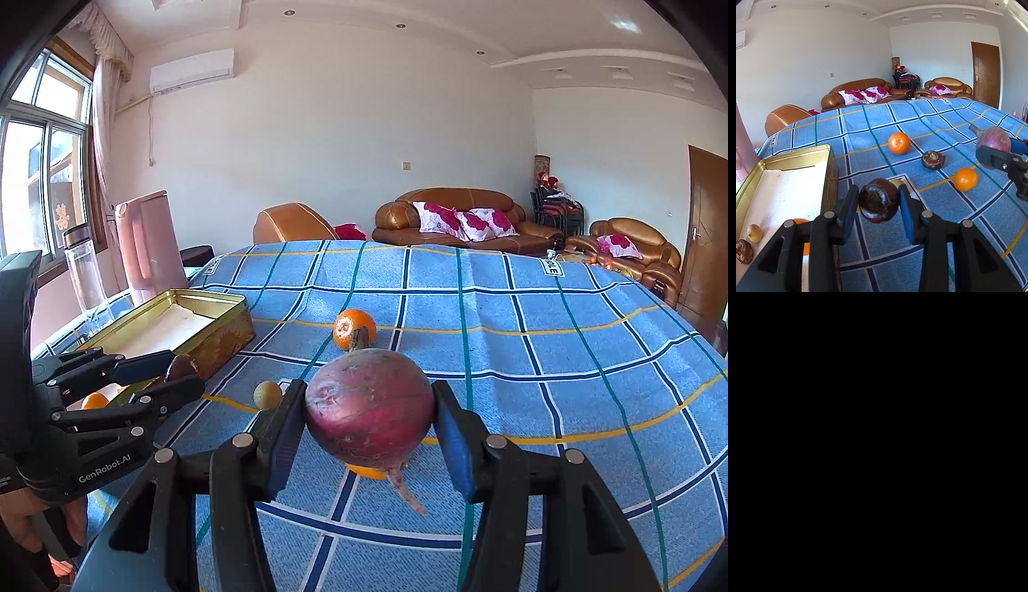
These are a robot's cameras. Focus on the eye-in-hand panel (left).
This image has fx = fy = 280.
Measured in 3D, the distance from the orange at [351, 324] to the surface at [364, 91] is 2.91 metres.
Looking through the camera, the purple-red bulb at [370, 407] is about 0.09 metres away.
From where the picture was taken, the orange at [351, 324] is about 0.28 metres away.
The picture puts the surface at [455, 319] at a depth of 0.33 metres.
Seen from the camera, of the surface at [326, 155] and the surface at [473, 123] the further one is the surface at [473, 123].
